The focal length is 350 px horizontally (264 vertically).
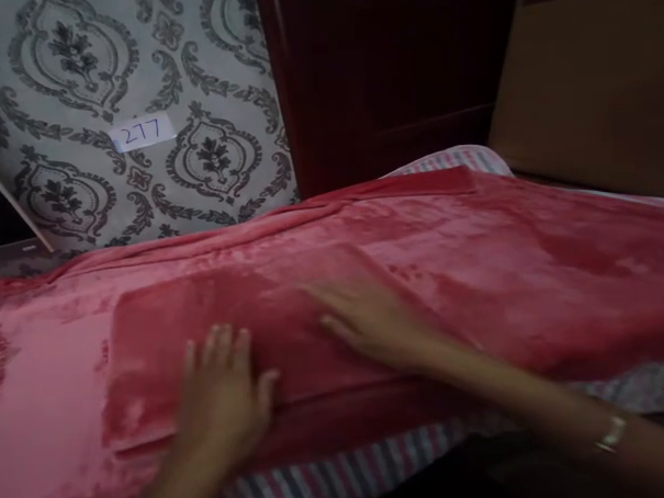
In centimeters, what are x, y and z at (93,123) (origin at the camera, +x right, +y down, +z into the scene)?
(-43.6, -31.5, 54.8)

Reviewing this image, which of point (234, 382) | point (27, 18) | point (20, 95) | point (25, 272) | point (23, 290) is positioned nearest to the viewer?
point (234, 382)

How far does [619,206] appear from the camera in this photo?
0.81 m

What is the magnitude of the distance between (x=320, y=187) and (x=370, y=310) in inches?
23.58

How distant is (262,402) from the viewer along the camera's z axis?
0.33 metres

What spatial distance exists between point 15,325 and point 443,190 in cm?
96.7

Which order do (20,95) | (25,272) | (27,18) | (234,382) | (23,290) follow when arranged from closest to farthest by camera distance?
(234,382) < (27,18) < (20,95) < (23,290) < (25,272)

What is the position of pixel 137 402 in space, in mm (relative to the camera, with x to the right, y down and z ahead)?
(-208, 226, 361)

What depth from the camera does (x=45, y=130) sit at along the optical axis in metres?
0.51

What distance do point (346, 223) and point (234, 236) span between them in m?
0.24

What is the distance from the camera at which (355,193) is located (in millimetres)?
912

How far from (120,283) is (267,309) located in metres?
0.37

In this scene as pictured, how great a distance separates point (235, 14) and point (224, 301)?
0.66 metres

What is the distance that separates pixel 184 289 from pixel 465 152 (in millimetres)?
843

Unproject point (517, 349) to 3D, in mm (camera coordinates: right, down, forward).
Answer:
(193, 147, 526)

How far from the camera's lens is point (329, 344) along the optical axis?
1.426 ft

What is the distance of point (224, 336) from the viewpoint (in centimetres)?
39.1

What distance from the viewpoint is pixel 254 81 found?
0.67 meters

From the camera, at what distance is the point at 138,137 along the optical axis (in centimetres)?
60.8

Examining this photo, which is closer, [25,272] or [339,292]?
[339,292]

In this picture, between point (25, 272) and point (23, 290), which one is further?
point (25, 272)

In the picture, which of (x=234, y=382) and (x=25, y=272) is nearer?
(x=234, y=382)

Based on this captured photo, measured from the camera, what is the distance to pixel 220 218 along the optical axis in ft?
2.73
